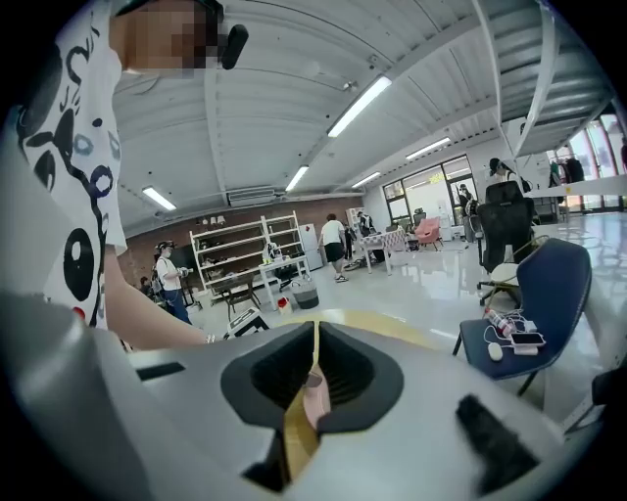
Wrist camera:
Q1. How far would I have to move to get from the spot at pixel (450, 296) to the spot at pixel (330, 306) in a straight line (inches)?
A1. 68in

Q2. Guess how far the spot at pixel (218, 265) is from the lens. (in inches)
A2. 153in

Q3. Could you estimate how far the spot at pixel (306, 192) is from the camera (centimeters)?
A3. 507cm

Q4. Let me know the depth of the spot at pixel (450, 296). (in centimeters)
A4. 149cm

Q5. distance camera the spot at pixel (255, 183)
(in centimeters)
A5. 385cm

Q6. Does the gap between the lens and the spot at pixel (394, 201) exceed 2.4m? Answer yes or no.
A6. yes

